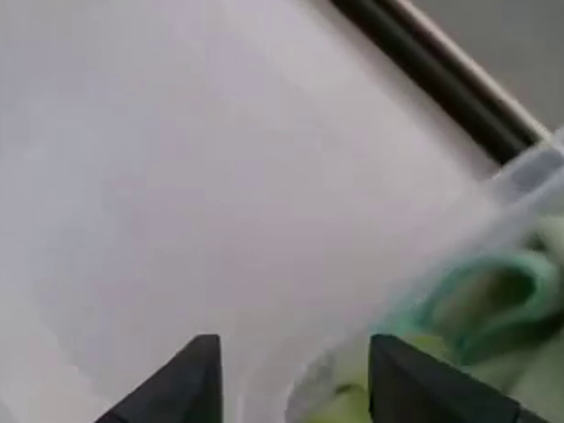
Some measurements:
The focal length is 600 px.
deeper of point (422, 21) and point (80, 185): point (422, 21)
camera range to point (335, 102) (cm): 37.3
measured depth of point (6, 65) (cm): 35.2
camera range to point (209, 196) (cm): 33.5
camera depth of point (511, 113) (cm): 37.2
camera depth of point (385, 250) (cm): 33.7
